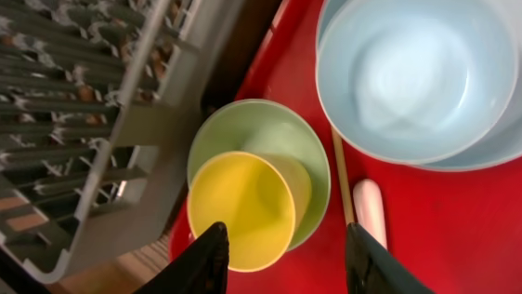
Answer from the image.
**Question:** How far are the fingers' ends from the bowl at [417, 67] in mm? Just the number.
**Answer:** 188

